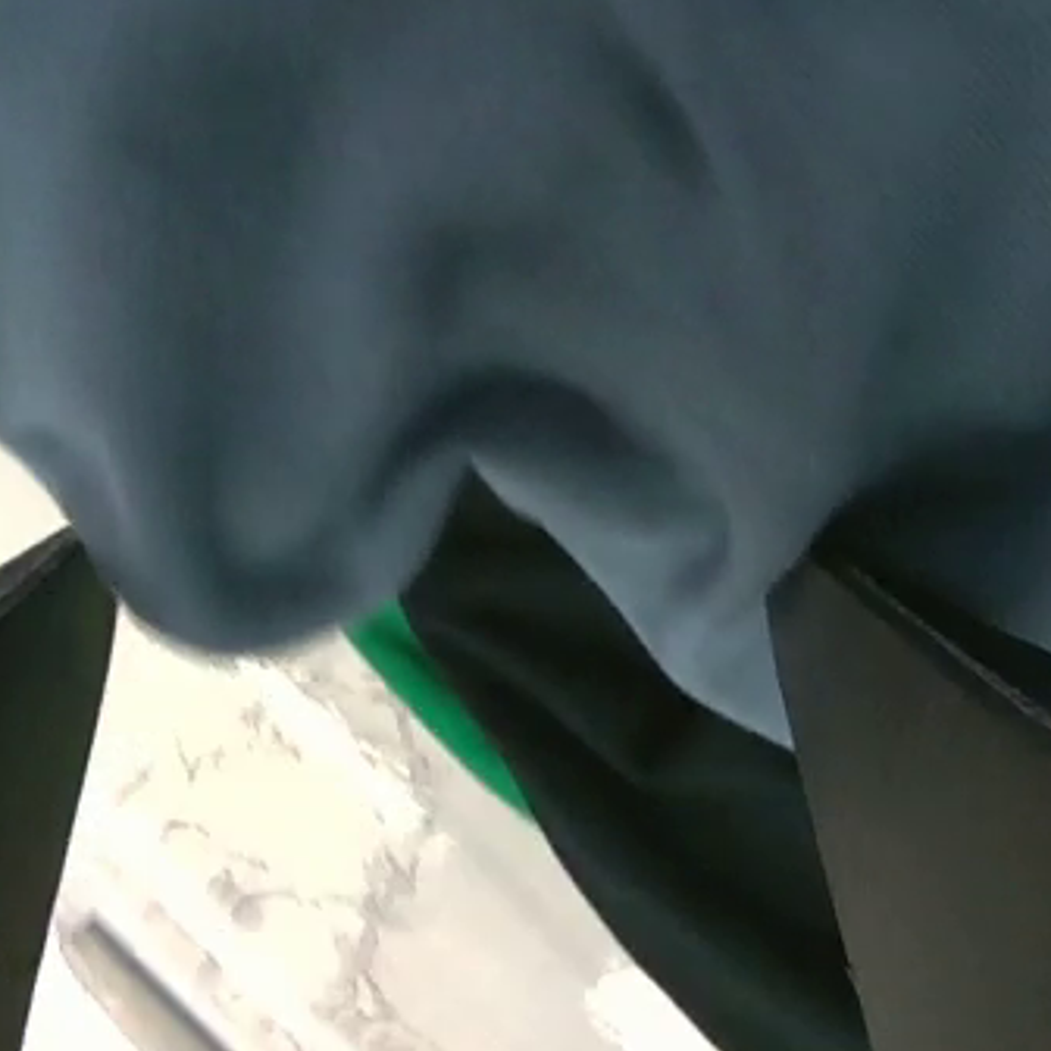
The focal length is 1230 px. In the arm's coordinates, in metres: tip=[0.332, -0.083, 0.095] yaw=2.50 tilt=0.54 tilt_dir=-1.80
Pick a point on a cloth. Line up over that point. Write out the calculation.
Cloth: pixel (733, 92)
Spot straight below the gripper: (438, 554)
Offset right in the image ≈ 0.031 m
Offset up in the image ≈ 0.059 m
Image right, in the arm's axes = (cos(yaw), sin(yaw)) = (cos(2.50), sin(2.50)) = (-0.801, 0.598)
Image up, in the arm's axes = (-sin(yaw), cos(yaw)) = (-0.598, -0.801)
Move = offset right * image right + offset up * image up = 0.031 * (-0.801, 0.598) + 0.059 * (-0.598, -0.801) = (-0.060, -0.029) m
Target = tip + move = (0.332, -0.083) + (-0.060, -0.029) = (0.272, -0.112) m
Distance to move = sqrt((-0.060)^2 + (-0.029)^2) = 0.067 m
Lined up to begin with (within 0.02 m)? 0.067 >= 0.02, so no
